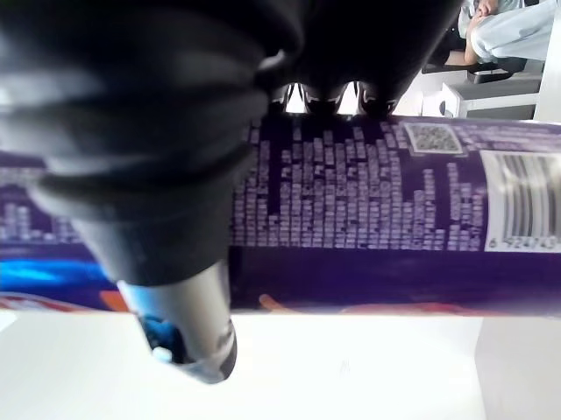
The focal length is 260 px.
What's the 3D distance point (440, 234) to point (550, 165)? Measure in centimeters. Estimated: 4.4 centimeters.
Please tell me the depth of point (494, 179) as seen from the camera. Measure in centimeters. About 7.9 centimeters from the camera.
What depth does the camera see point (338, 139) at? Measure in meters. It's about 0.084 meters away.
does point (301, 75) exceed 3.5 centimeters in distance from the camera Yes
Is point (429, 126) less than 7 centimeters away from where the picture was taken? No
